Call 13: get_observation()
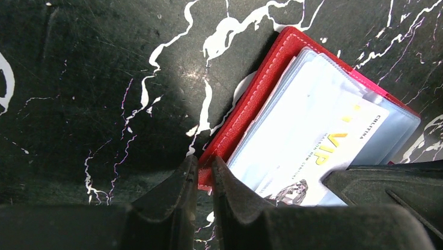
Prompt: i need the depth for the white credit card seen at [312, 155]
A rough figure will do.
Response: About 17 centimeters

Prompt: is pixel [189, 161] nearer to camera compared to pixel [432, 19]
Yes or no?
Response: Yes

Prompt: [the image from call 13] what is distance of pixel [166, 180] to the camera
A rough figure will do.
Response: About 10 centimeters

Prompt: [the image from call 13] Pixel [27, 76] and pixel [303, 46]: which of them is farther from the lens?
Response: Pixel [303, 46]

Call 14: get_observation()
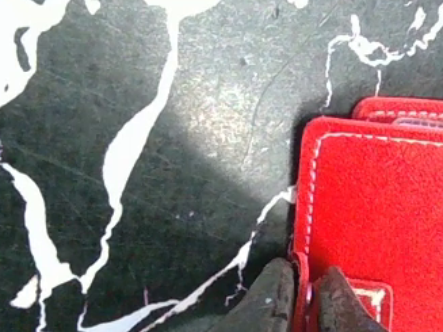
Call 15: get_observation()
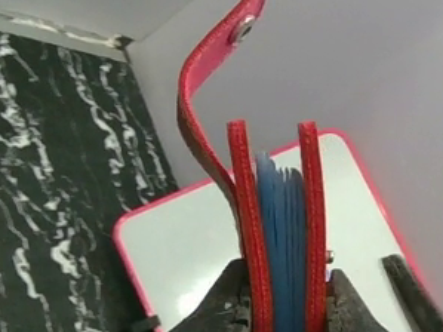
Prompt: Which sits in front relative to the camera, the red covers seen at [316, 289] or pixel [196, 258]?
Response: The red covers seen at [316, 289]

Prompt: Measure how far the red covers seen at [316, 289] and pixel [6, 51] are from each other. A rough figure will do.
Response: About 74 centimeters

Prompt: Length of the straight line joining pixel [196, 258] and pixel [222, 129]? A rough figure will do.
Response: About 25 centimeters

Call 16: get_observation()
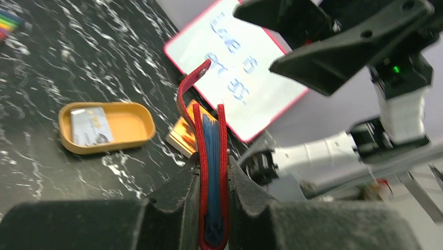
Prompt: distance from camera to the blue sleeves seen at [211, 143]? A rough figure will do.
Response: About 12 centimeters

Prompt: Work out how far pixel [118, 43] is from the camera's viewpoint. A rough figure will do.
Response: About 66 centimeters

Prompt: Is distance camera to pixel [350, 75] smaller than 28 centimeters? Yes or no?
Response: Yes

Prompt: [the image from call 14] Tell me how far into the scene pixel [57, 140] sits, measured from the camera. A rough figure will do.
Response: About 12 centimeters

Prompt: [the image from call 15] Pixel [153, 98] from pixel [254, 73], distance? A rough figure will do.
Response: About 17 centimeters

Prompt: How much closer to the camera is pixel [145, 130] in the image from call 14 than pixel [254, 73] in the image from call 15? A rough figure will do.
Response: 77 centimeters

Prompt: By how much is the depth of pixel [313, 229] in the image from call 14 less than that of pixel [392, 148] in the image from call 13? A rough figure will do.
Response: 6 centimeters

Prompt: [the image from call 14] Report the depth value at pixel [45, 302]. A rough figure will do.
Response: About 13 centimeters

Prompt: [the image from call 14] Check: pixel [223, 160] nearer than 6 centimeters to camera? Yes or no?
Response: No

